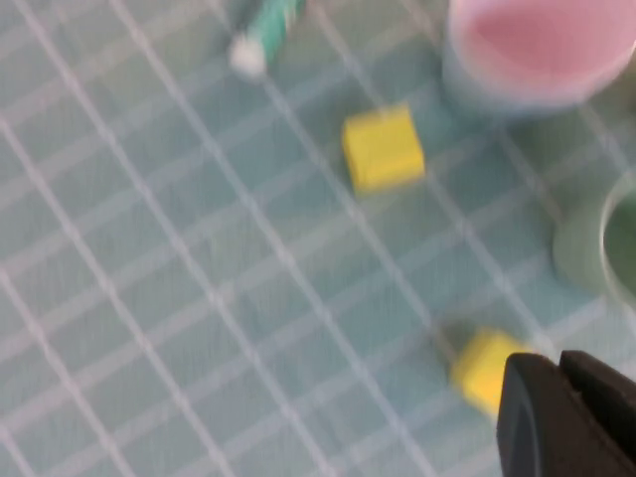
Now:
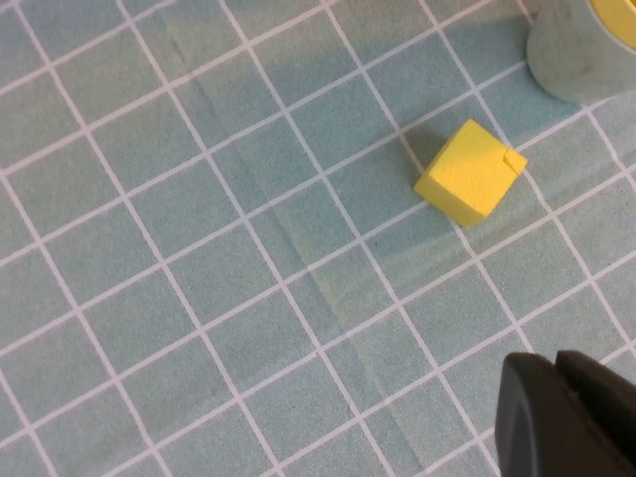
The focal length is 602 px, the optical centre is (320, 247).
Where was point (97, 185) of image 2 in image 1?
[151, 386]
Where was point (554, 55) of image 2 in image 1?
[577, 264]
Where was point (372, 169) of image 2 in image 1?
[405, 357]
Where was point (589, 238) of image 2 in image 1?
hidden
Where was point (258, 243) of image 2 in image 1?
[302, 435]
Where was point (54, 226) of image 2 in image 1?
[115, 427]
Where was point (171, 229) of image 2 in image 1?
[220, 424]
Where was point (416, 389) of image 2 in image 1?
out of view
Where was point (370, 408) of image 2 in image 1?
out of view
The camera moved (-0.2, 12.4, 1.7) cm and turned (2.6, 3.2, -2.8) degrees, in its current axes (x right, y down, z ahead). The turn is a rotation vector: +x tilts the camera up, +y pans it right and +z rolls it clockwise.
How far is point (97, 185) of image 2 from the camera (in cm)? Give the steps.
Same point in image 1: (151, 386)
Lens distortion: small
Without the rotation = (151, 386) rotated by (-2.6, -3.2, 2.8) degrees = (104, 408)
Disparity in y = 408 - 185 = 223 px
Pixels from centre = 408 - 247 = 161 px
Depth = (focal length × move down - pixels from centre × move ahead) / disparity = (602 × 12.4 - 161 × 1.7) / 223 = (7464.8 - 273.7) / 223 = 7191.1 / 223 = 32.2 cm
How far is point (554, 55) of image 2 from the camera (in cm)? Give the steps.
Same point in image 1: (577, 264)
Lens distortion: small
Without the rotation = (577, 264) rotated by (-2.6, -3.2, 2.8) degrees = (537, 302)
Disparity in y = 302 - 55 = 247 px
Pixels from centre = 302 - 247 = 55 px
Depth = (focal length × move down - pixels from centre × move ahead) / disparity = (602 × 12.4 - 55 × 1.7) / 247 = (7464.8 - 93.5) / 247 = 7371.3 / 247 = 29.8 cm
